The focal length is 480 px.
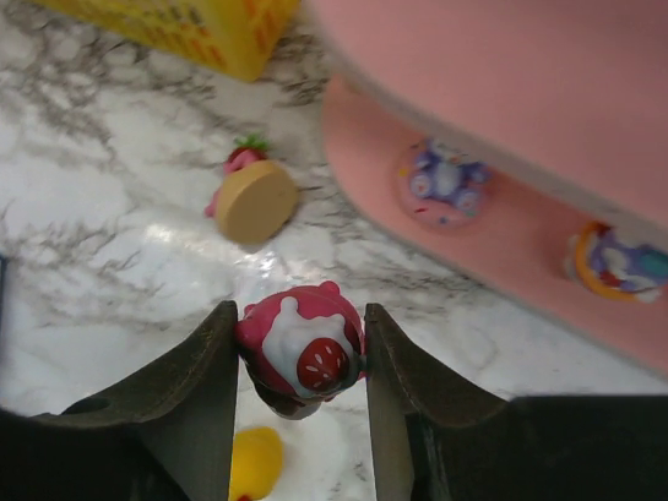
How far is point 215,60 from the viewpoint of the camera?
34.4 centimetres

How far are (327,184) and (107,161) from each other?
0.175 m

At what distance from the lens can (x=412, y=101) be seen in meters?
0.158

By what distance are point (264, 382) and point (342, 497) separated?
22.5 cm

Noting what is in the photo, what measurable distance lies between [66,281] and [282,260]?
165 mm

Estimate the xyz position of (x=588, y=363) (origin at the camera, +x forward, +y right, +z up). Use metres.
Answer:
(0.324, 0.172, -0.076)

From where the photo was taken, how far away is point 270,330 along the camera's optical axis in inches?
5.12

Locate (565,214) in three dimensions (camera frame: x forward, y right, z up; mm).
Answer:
(314, 150, 23)

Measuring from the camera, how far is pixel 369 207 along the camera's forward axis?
323 millimetres

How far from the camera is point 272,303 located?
0.451 feet

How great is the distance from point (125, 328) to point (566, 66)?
12.58 inches

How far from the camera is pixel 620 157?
0.494 ft

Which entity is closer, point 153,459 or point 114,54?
point 153,459

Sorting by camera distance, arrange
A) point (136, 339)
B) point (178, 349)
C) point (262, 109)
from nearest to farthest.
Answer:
point (178, 349)
point (136, 339)
point (262, 109)

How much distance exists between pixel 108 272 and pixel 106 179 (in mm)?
73

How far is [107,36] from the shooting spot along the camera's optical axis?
391 mm

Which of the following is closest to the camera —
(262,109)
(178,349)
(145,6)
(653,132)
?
(178,349)

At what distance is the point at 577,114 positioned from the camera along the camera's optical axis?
0.154 metres

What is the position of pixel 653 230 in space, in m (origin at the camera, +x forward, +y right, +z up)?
(0.151, 0.100, 0.006)

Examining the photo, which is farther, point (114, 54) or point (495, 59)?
point (114, 54)

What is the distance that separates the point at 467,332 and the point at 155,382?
27.8 cm

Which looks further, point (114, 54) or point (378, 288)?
point (114, 54)

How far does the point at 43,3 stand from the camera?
0.384 metres
